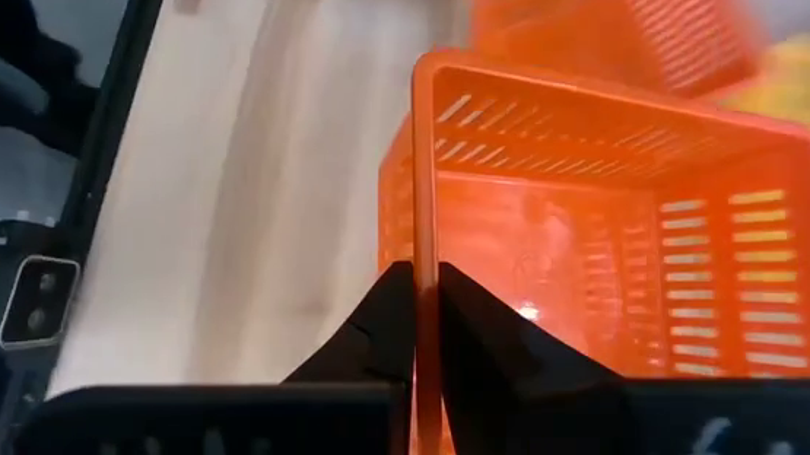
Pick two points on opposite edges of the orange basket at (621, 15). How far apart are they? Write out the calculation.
True size: about 15.5 cm
Edges: (472, 21), (747, 21)
Apparent size = 747 - 472 = 275 px
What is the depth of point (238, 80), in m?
0.295
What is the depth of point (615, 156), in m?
0.169
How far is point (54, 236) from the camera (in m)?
0.255
